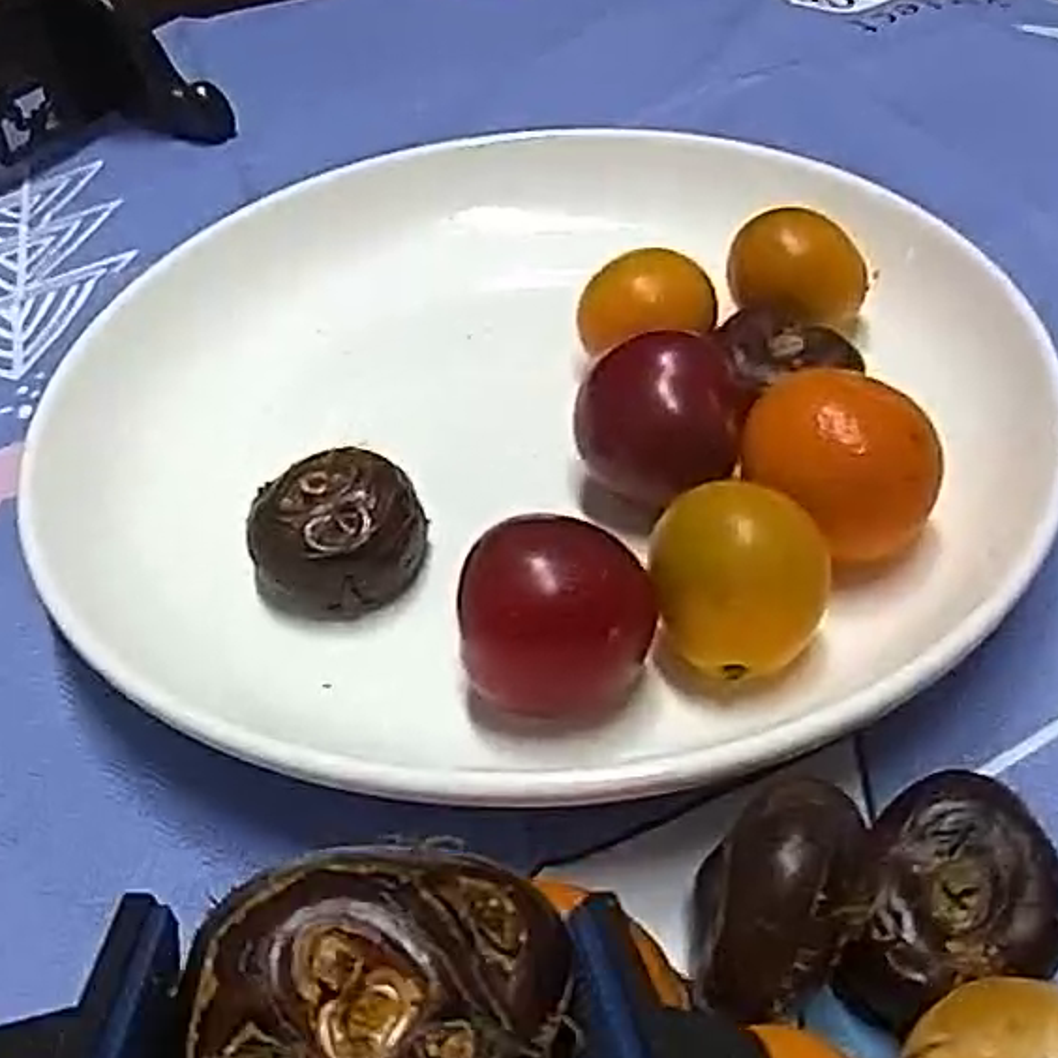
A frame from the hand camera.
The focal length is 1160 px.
To get the dark fruit seen at column 552, row 599 sliding toward the small orange seen at column 845, row 445, which side of it do I hit, right or left, camera view?
[1] left
[2] right
Answer: 1
From the camera's viewpoint, would 'go right of the dark fruit seen at column 552, row 599' be a good hint for finding the small orange seen at column 845, row 445?
[1] no
[2] yes
Answer: 2
